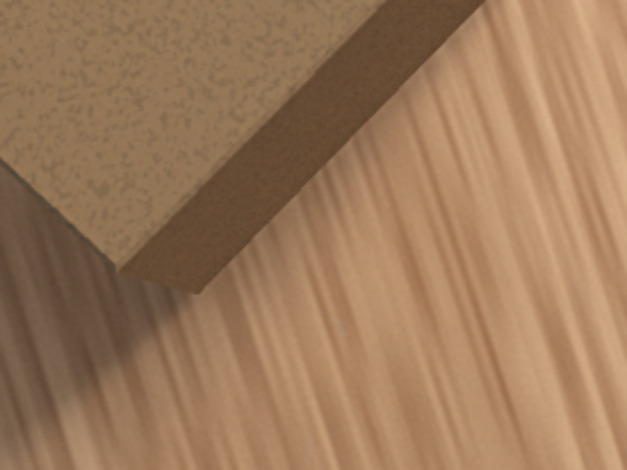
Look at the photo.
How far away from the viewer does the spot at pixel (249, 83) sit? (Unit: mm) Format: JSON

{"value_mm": 198}

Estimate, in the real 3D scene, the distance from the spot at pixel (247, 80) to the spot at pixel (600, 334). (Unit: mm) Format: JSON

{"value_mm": 112}

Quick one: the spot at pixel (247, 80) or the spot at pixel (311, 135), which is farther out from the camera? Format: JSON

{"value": "spot at pixel (311, 135)"}

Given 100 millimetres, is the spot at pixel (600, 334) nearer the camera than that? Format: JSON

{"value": false}

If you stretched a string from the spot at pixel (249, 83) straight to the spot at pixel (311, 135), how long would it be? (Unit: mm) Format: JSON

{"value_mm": 44}

